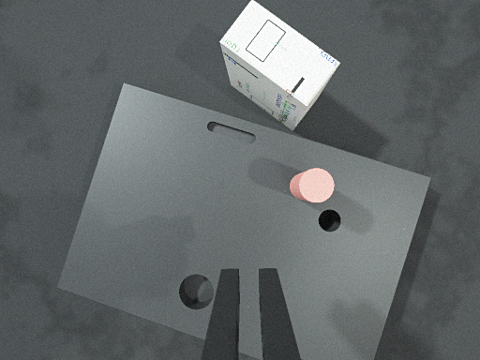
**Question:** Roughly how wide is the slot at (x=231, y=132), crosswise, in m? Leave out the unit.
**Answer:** 0.005

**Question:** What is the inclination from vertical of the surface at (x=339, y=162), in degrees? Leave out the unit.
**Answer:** 90

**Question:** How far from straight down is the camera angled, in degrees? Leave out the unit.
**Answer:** 4

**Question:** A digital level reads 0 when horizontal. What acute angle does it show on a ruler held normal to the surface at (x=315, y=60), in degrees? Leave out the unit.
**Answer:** 90

